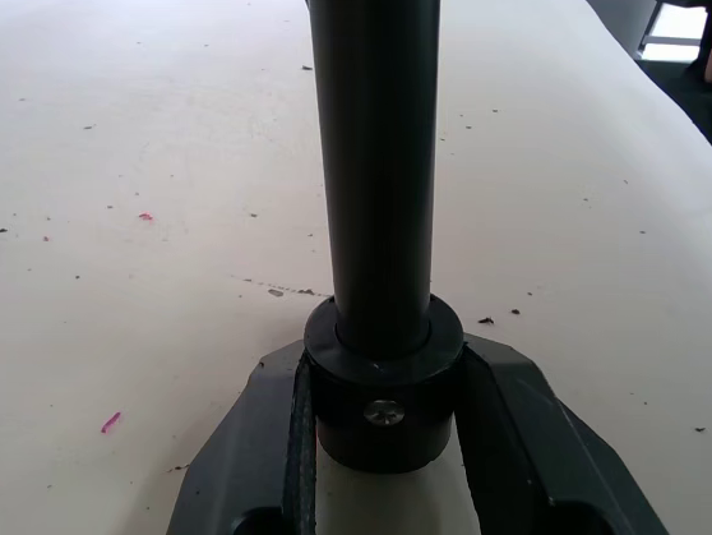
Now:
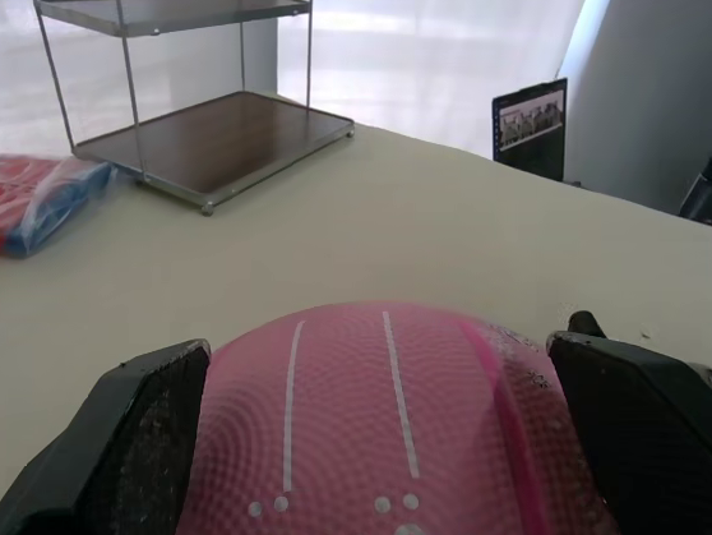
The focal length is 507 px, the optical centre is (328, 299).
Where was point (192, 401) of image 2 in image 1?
on the gripper
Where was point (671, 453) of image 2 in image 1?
on the gripper
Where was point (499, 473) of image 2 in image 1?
moved
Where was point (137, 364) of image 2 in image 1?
on the gripper
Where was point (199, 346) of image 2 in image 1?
on the gripper
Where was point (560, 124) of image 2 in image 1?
out of view
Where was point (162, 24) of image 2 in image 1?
out of view
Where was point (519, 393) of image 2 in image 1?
on the gripper
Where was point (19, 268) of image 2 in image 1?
out of view
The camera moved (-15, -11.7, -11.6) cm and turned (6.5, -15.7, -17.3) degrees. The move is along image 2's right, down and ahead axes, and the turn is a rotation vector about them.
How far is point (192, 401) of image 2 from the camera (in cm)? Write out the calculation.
In image 1: it moves with the camera, so can't triangulate
Depth: about 9.4 cm
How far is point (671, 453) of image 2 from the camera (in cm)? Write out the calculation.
In image 1: it moves with the camera, so can't triangulate
Depth: about 6.5 cm
